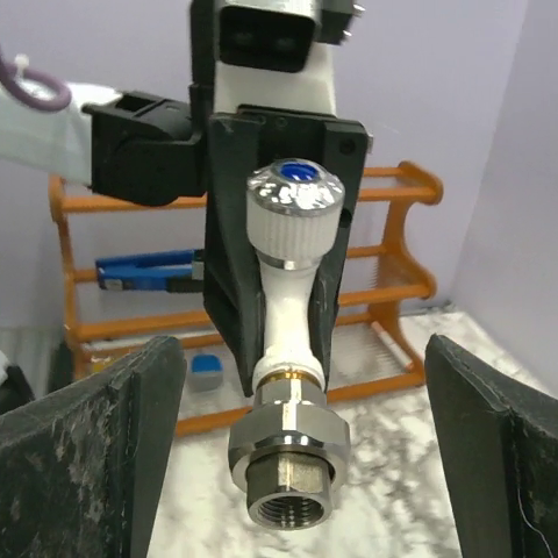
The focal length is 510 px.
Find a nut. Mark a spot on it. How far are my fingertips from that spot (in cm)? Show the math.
Where the fingertips would meet: at (302, 346), depth ~ 14.9 cm
Nut: at (287, 496), depth ~ 15.8 cm
Forward = object depth - fingertip depth = 15.8 - 14.9 = 0.9 cm
Right of the fingertips ~ -0.5 cm
Down from the fingertips ~ 4.8 cm
Distance = sqrt(forward**2 + right**2 + down**2) = sqrt(0.9**2 + (-0.5)**2 + 4.8**2) = 4.9 cm
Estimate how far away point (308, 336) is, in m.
0.208
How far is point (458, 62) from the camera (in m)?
0.806
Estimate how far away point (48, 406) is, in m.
0.093
